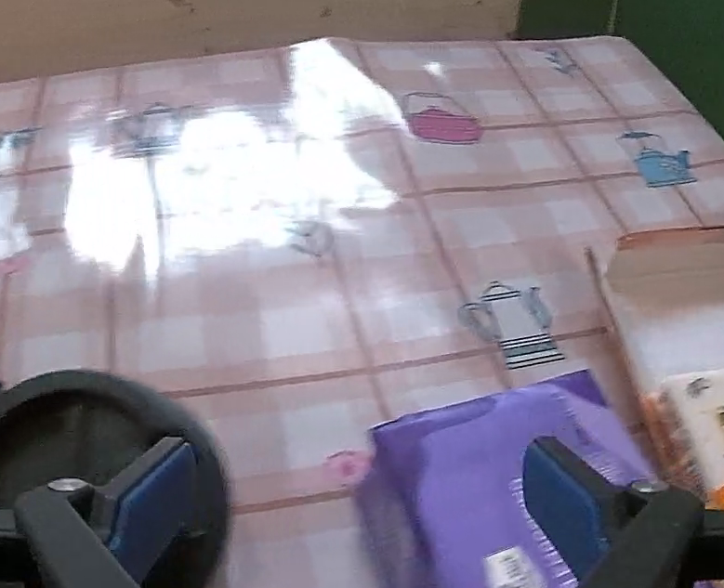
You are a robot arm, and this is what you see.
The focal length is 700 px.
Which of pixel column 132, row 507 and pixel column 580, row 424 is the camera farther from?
The farther one is pixel column 580, row 424.
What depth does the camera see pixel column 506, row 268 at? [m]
0.412m, roughly.
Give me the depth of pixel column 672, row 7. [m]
I'd estimate 0.819m.
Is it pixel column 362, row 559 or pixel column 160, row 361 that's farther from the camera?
Pixel column 160, row 361, I'd say.
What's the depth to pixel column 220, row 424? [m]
It's 0.327m away.
